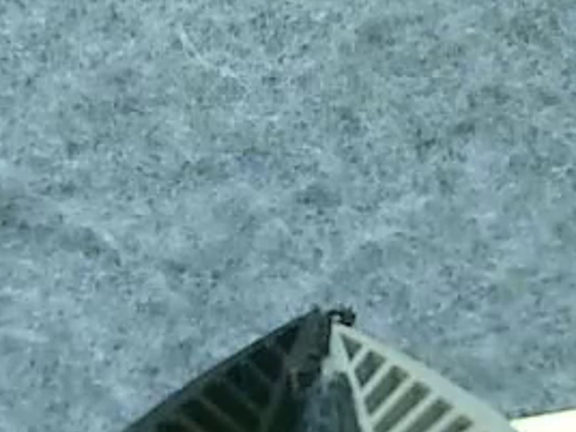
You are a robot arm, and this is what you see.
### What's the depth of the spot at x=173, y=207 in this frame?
13.8 cm.

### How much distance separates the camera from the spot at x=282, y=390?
11.1 cm.

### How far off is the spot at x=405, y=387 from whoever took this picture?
10.6 cm.

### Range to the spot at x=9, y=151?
14.3 cm.

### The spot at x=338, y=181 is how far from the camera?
13.5 cm.

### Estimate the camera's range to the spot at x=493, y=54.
13.2 cm.

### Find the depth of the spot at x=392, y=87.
13.4 cm.

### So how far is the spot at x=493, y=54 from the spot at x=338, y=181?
2.8 cm.

